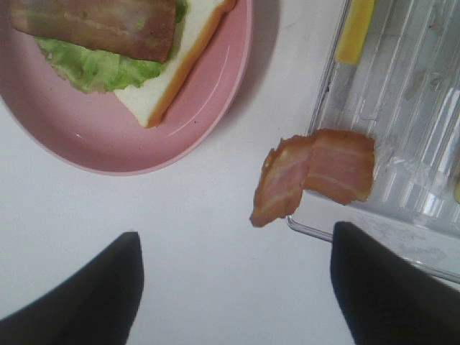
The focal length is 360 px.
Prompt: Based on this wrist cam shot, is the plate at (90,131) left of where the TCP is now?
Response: yes

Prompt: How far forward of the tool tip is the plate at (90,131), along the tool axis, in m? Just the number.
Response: 0.173

